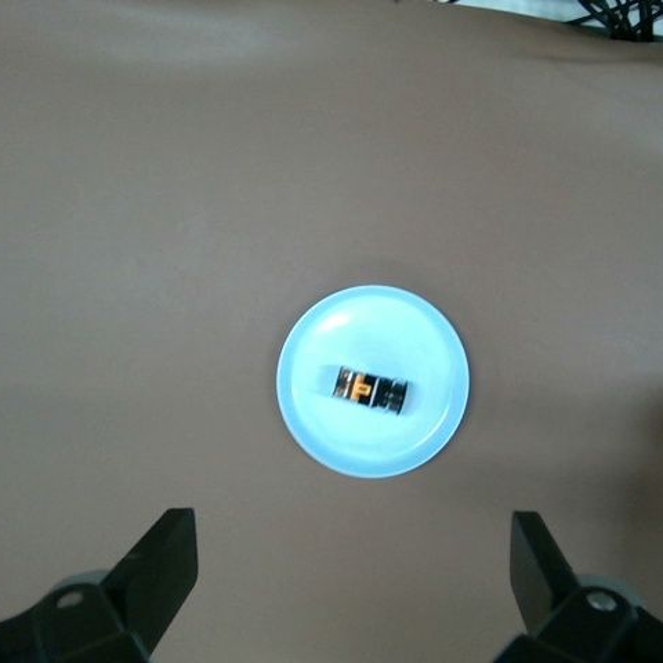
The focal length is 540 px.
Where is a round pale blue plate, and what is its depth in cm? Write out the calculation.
Location: (377, 330)
Edge pixels: (276, 381), (468, 381)
Span in the image = 468 - 276 = 192 px
True span: about 18.6 cm
Depth = focal length * true span / span in the image = 540 * 18.6 / 192 = 52.3 cm
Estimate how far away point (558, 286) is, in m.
0.534
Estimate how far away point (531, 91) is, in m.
0.535
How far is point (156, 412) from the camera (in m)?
0.540
